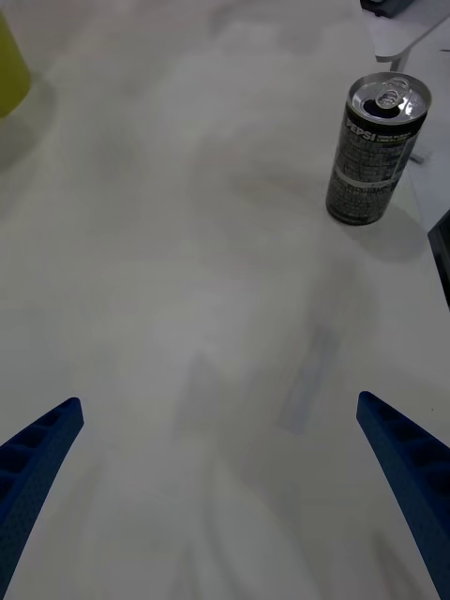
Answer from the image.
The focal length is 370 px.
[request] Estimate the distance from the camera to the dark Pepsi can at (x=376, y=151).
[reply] 9.7 inches.
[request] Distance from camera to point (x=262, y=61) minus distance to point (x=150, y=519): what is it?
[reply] 8.3 inches.
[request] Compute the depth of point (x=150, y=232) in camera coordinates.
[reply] 13.3 inches.
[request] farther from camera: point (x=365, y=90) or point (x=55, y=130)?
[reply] Point (x=55, y=130).
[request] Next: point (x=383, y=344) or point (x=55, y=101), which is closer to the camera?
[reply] Point (x=383, y=344).
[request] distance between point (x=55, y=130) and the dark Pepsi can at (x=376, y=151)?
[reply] 14.1 inches.
